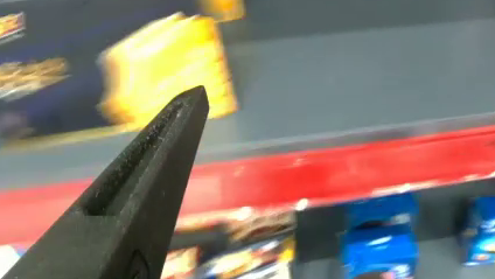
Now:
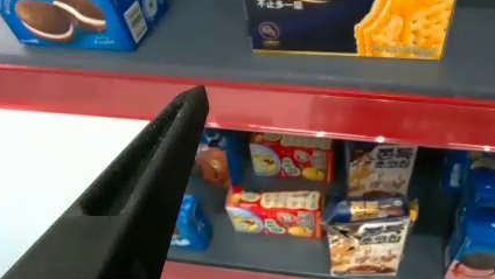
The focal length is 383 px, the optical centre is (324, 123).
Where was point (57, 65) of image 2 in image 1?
out of view
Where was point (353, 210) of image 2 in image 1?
[221, 269]
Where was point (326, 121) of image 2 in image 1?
hidden
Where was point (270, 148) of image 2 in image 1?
hidden
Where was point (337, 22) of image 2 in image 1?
[95, 95]
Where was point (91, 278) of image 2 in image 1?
on the gripper
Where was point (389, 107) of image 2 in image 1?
hidden
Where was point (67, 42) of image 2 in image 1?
out of view
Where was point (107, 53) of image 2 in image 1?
out of view
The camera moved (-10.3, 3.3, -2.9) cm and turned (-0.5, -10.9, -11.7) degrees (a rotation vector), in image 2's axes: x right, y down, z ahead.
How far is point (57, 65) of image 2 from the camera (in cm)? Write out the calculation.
In image 1: out of view, so can't triangulate
Estimated depth: about 31.6 cm
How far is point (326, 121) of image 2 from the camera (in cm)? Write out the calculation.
In image 1: hidden, so can't triangulate
Estimated depth: about 30.1 cm
